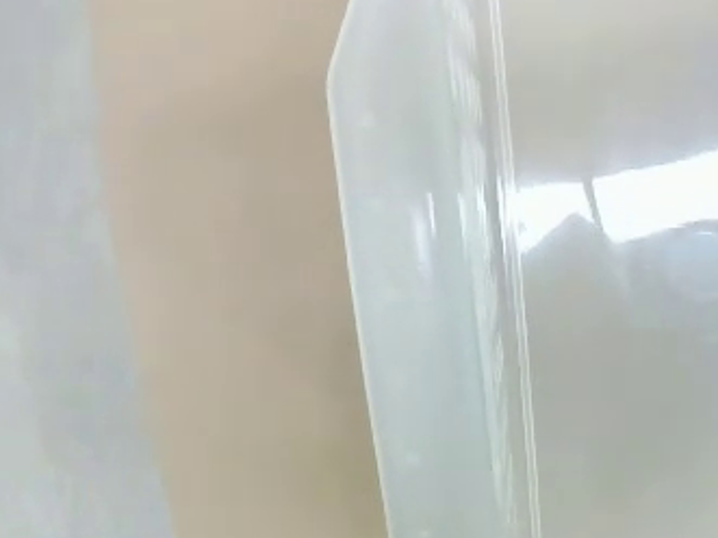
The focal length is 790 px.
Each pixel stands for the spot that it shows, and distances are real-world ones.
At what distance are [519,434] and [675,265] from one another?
6.0 cm

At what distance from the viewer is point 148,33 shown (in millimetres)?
221

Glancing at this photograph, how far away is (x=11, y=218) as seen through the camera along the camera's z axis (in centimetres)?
130.5

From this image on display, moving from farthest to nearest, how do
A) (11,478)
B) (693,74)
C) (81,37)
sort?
(11,478)
(81,37)
(693,74)

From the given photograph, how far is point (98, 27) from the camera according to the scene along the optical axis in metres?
0.23

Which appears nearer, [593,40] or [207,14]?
[593,40]

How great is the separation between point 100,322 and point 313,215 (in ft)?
3.77

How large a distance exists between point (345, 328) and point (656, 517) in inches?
3.98

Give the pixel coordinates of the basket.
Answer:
(443, 389)

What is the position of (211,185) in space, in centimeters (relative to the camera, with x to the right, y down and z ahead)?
(-4.2, -2.4, 22.3)

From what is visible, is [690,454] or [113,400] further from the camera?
[113,400]

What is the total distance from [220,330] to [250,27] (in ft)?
0.28

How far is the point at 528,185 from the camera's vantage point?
19.1cm

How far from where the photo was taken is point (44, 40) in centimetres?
123.1

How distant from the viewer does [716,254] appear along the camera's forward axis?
184 mm

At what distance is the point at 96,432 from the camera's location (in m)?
1.32

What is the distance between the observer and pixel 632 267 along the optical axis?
189mm

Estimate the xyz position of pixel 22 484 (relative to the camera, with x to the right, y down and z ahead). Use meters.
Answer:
(-0.669, 0.394, 1.406)
